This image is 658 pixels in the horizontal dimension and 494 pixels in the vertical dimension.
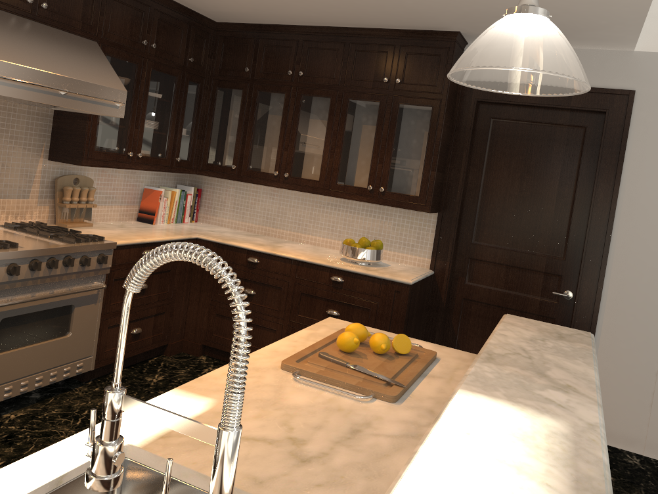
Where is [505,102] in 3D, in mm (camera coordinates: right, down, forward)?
(1252, -1026, 4040)

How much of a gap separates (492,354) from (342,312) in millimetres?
2343

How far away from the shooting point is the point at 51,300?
3267mm

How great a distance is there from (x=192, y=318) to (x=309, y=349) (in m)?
2.65

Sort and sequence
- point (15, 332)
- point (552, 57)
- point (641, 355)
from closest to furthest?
1. point (552, 57)
2. point (15, 332)
3. point (641, 355)

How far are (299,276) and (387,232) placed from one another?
80 centimetres

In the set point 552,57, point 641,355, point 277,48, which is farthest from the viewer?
point 277,48

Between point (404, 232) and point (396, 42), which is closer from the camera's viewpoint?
point (396, 42)

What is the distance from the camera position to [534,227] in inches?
162

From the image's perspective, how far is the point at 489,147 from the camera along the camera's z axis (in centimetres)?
420

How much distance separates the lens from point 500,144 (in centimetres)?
417

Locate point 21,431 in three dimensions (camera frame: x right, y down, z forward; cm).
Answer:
(-156, 94, 305)

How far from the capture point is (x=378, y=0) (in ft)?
11.1

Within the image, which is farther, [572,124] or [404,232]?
[404,232]

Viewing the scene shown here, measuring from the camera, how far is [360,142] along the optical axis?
4175 mm

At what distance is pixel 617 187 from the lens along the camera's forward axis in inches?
149

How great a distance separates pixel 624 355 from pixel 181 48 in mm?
3785

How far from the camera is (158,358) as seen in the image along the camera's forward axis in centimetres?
432

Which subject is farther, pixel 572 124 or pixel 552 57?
pixel 572 124

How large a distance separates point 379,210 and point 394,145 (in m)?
0.59

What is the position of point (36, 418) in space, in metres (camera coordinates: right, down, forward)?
(-1.57, 0.91, 3.21)

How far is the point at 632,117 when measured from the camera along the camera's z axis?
374 cm

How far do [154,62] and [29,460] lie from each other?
135 inches
